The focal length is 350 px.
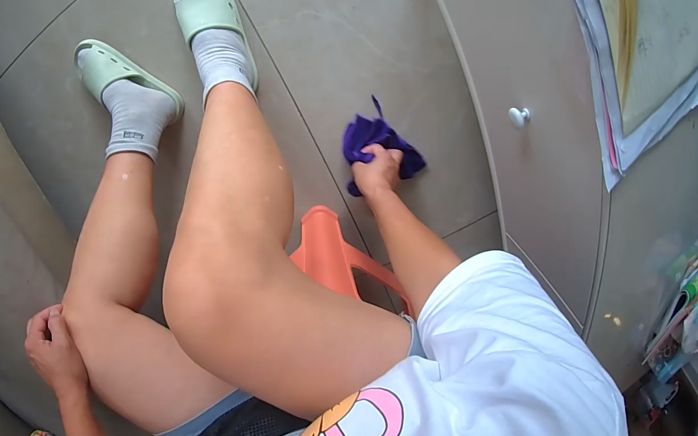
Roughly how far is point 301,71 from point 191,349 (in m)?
0.489

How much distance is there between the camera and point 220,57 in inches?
17.17

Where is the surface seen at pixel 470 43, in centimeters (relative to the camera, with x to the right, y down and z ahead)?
(18.8, -24.3, 44.6)

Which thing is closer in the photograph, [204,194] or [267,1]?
[204,194]

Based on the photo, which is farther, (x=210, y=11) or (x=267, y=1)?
(x=267, y=1)

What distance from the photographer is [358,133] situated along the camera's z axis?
2.033 feet

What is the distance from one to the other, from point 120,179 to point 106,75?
187mm

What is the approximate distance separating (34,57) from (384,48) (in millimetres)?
697

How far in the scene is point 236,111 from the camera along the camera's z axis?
1.149ft

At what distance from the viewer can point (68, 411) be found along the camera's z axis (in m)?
0.255

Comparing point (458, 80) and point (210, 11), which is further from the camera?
point (458, 80)

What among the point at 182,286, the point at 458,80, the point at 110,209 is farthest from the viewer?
the point at 458,80

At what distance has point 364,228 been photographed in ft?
2.356

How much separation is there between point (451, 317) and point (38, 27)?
0.829 meters

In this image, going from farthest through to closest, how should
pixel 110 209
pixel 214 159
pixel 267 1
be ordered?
pixel 267 1, pixel 110 209, pixel 214 159

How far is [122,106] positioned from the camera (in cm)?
43.8

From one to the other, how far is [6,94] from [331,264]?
0.784m

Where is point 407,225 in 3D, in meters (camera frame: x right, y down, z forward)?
(0.078, 0.011, 0.461)

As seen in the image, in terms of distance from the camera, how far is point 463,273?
0.359 meters

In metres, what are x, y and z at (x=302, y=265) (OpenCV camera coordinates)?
(-0.079, 0.084, 0.609)

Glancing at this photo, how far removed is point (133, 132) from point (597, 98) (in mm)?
576

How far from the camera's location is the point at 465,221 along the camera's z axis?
75.5 cm

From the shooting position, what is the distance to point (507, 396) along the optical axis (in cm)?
17.0
